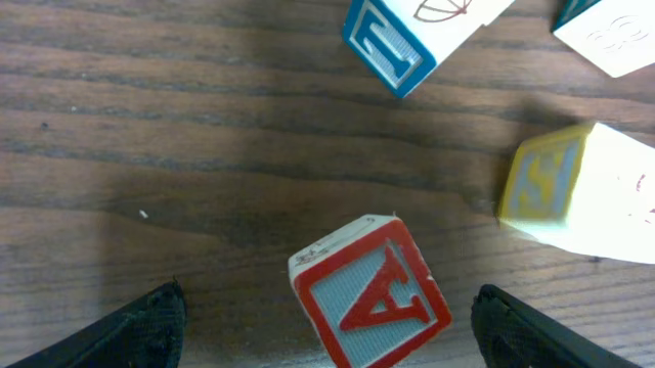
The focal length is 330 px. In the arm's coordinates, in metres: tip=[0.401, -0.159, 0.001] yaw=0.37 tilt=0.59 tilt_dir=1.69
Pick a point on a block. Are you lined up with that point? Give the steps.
Block: at (362, 281)
Going straight down, the gripper lands at: (326, 302)
Error right in the image ~ 0.005 m
Error up in the image ~ 0.009 m
Image right, in the arm's axes = (cos(yaw), sin(yaw)) = (cos(0.37), sin(0.37)) = (0.932, 0.362)
Image up, in the arm's axes = (-sin(yaw), cos(yaw)) = (-0.362, 0.932)
Move = error right * image right + error up * image up = 0.005 * (0.932, 0.362) + 0.009 * (-0.362, 0.932) = (0.001, 0.010) m
Goal = tip + move = (0.401, -0.159) + (0.001, 0.010) = (0.402, -0.149) m
Distance to move = sqrt(0.001**2 + 0.010**2) = 0.010 m
Lined up (within 0.02 m)? 0.010 < 0.02, so yes
